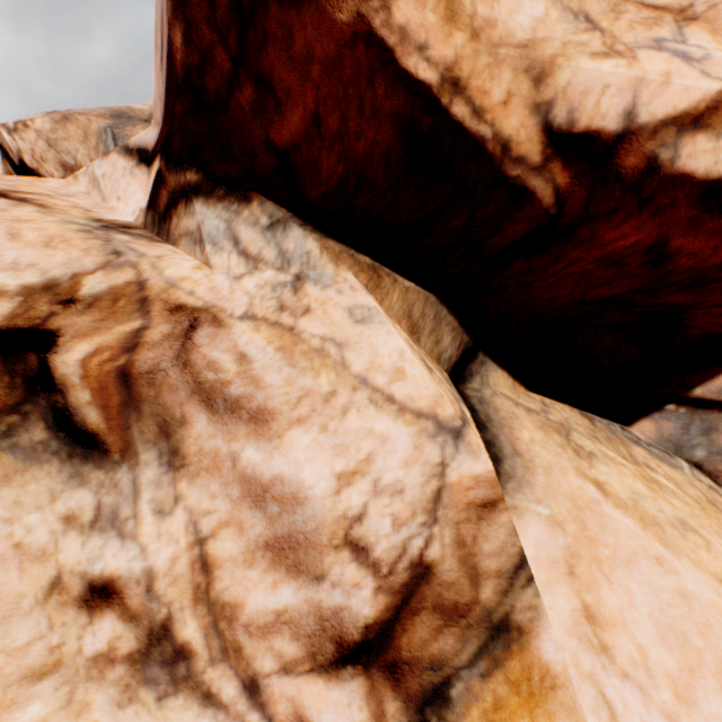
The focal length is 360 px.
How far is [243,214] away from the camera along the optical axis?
427 cm

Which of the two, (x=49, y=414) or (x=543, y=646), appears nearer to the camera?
(x=543, y=646)

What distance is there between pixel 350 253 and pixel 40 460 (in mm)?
3743

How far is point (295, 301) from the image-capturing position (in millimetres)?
3953

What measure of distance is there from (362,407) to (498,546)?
63.8 inches

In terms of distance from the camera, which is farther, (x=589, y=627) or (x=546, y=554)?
(x=546, y=554)

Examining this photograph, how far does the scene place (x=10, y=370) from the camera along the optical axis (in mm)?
2982

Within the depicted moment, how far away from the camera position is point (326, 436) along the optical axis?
3234 millimetres

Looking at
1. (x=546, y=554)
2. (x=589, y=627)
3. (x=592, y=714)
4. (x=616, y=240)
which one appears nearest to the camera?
(x=592, y=714)

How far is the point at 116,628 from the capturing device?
130 inches

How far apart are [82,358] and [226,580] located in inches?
90.7

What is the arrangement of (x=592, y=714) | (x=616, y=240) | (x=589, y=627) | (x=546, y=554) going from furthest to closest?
(x=616, y=240)
(x=546, y=554)
(x=589, y=627)
(x=592, y=714)

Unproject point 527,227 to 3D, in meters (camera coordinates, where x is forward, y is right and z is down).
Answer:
(4.19, 1.93, -1.55)

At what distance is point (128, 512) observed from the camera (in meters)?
3.33

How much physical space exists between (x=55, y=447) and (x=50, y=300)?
1.35m

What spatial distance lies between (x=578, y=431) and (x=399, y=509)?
10.6ft

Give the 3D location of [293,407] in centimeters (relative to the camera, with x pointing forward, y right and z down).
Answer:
(327, -61, 42)

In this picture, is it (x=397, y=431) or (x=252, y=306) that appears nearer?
(x=397, y=431)

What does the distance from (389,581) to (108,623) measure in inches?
103

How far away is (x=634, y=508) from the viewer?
13.2 ft

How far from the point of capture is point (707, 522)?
4.09 m

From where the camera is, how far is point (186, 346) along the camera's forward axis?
3.45 metres

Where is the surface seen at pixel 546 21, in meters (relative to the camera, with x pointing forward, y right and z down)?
(3.85, 1.98, -3.62)
